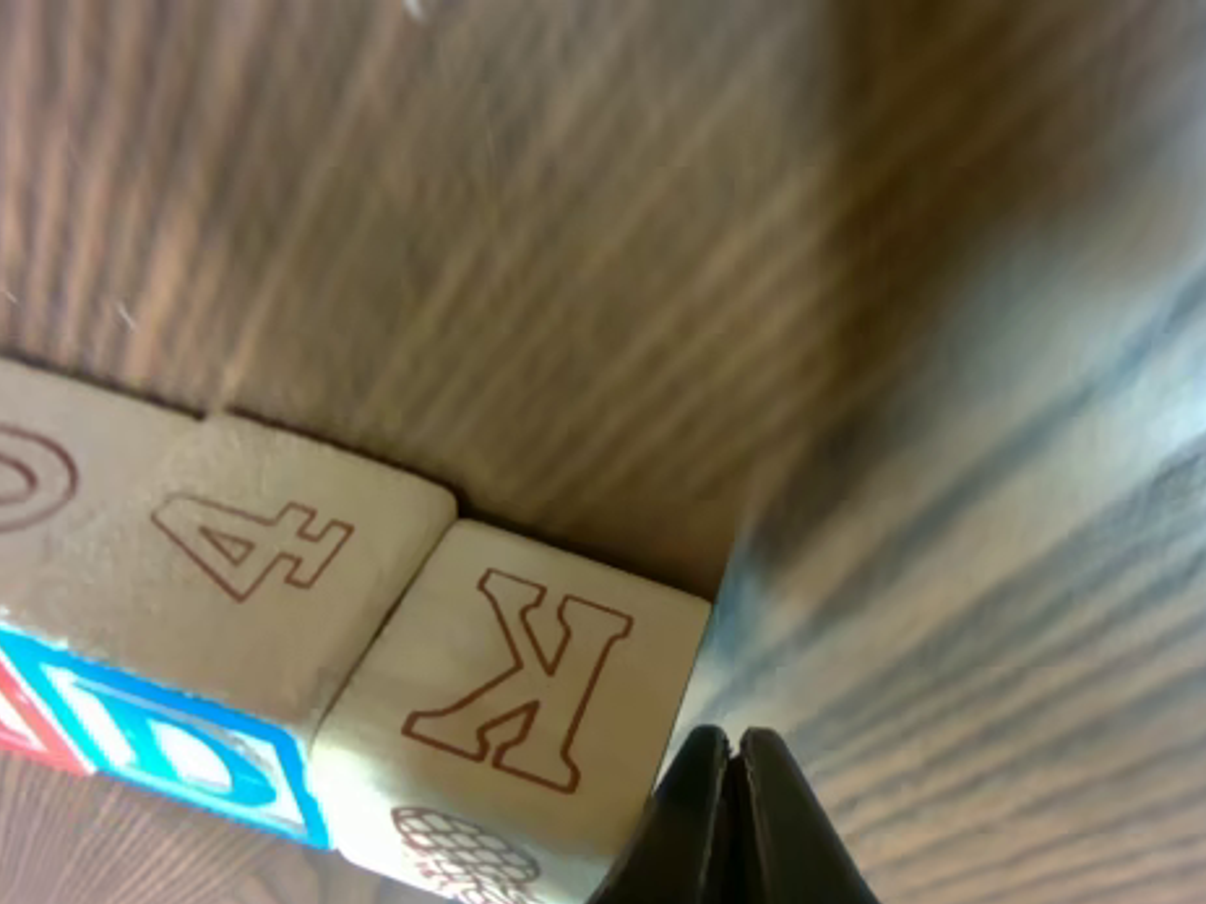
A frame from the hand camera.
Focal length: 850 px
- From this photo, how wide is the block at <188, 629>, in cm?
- 3.2 centimeters wide.
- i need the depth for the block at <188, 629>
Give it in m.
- Close to 0.081 meters.
